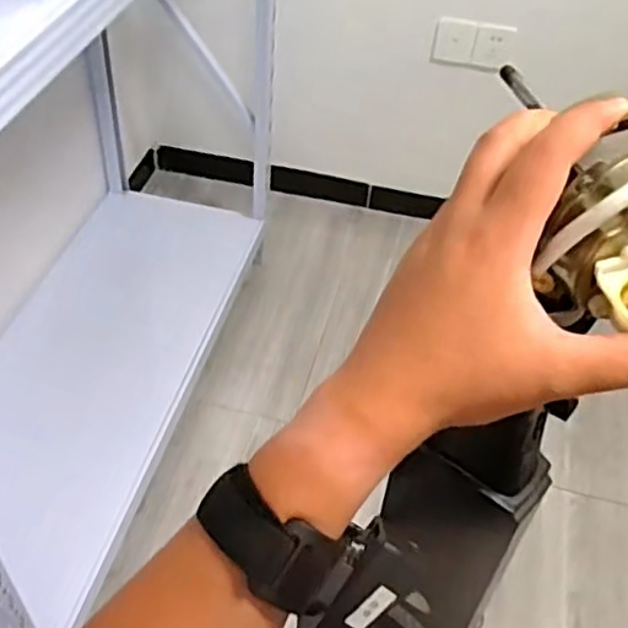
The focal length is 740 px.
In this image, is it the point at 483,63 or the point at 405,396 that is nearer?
the point at 405,396

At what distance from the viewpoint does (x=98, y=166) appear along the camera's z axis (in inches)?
69.61

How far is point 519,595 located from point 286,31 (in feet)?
3.89

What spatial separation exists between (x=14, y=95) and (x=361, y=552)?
561mm

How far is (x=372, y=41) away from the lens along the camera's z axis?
170.7cm

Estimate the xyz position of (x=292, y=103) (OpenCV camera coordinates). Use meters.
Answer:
(-0.052, -0.463, 1.695)

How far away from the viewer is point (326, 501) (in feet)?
0.99

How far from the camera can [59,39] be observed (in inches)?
29.68

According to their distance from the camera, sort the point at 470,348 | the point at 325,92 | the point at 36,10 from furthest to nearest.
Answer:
1. the point at 325,92
2. the point at 36,10
3. the point at 470,348

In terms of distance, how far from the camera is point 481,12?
5.718ft

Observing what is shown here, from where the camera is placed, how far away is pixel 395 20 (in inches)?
66.50

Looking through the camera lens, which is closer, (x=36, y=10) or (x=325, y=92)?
(x=36, y=10)

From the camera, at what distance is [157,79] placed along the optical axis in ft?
6.49

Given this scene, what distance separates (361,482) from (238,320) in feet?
5.35

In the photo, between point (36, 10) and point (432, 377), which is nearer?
point (432, 377)

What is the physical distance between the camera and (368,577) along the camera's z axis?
326mm

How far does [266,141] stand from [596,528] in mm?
1048

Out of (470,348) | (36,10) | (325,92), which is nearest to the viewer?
(470,348)

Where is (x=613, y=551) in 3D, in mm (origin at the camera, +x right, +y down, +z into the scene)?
(534, 428, 1332)

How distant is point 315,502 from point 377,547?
4.8cm

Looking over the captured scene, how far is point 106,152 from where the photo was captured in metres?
1.79

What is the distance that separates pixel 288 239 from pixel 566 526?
0.97m

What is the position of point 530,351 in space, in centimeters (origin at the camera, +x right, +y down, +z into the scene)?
(8.2, 1.5, 28.9)
